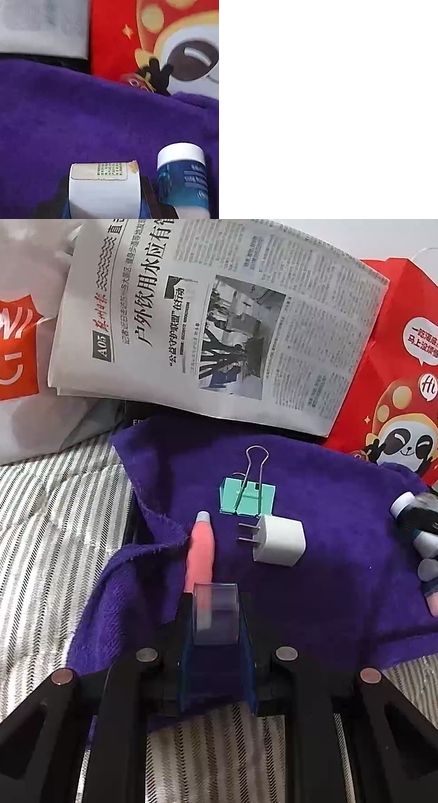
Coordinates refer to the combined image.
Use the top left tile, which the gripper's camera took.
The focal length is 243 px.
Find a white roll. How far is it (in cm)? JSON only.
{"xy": [104, 193], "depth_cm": 9.8}
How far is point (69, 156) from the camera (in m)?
0.192
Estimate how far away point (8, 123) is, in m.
0.211
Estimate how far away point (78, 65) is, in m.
0.221
